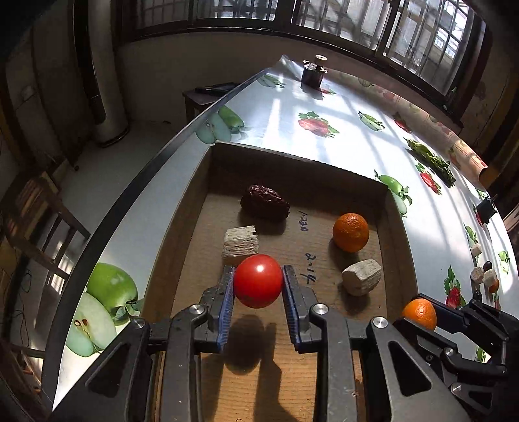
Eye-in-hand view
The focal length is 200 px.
* **farther one between the cardboard tray and the pale ridged block:** cardboard tray
* **shallower of the pale stubby cylinder and the tomato:** tomato
* **the tomato est. width (inches):** 1.0
* **true distance the cardboard tray at [402, 240] to the pale ridged block at [241, 242] (inches):** 6.2
